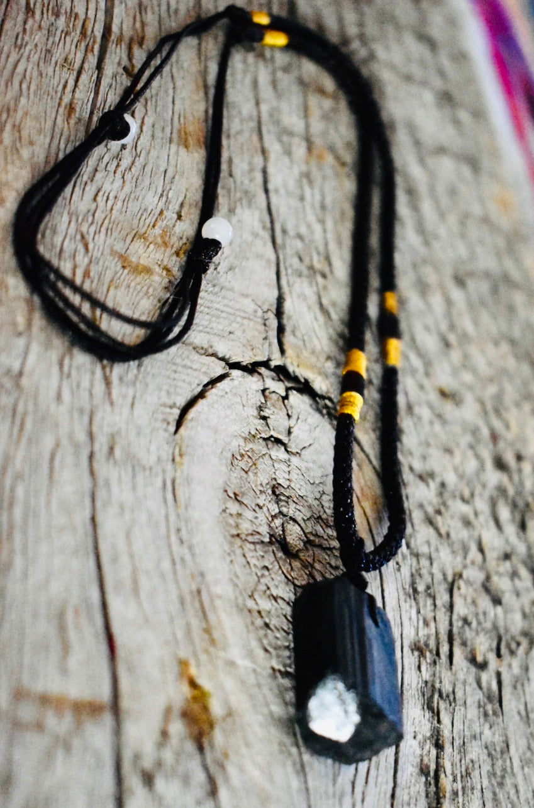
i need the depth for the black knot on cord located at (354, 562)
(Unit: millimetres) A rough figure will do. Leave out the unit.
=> 184
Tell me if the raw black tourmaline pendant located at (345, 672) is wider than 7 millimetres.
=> yes
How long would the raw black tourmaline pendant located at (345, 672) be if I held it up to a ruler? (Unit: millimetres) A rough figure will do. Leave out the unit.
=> 33
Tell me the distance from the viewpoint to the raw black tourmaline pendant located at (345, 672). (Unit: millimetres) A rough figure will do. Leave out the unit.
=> 163
